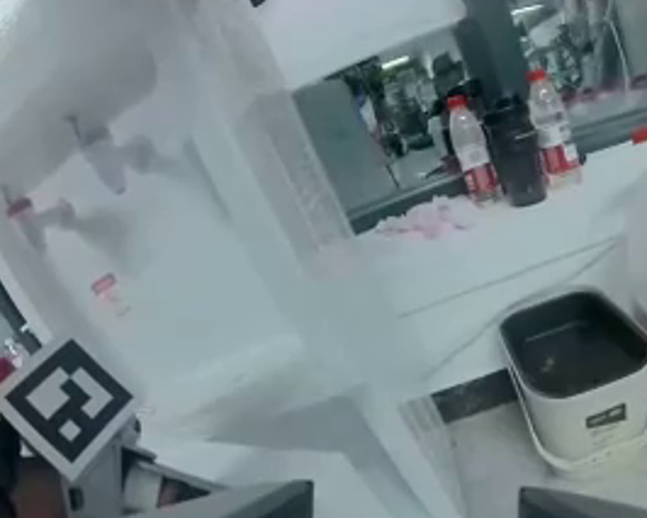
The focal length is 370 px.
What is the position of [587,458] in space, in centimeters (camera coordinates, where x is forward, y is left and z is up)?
(38.7, -36.9, -28.5)

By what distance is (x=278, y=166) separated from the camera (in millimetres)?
341

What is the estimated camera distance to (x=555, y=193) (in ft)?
1.957

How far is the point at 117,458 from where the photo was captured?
7.30 inches

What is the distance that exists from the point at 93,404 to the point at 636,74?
1293mm

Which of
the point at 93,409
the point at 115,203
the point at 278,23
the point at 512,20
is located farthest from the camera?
the point at 278,23

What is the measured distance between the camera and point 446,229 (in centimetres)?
67.4

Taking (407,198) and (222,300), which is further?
(407,198)

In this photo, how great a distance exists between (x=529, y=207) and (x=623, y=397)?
1.239ft

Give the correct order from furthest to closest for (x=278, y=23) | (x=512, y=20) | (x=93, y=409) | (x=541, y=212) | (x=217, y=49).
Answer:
(x=278, y=23) → (x=512, y=20) → (x=541, y=212) → (x=217, y=49) → (x=93, y=409)

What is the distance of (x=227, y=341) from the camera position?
0.354m

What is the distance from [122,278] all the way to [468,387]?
634 millimetres

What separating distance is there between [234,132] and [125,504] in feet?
0.823

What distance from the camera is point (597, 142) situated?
0.751 m

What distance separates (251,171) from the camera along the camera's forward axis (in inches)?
10.92

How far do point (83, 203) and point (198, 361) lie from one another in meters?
0.185

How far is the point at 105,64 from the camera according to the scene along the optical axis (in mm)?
268

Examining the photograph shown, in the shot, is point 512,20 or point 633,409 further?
point 512,20

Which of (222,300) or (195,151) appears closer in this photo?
(195,151)

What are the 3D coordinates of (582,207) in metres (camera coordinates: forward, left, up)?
(0.534, -0.439, 0.102)

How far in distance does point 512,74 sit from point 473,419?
29.74 inches

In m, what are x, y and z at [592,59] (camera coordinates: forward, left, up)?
(0.774, -0.684, 0.572)

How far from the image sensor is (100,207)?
331 mm
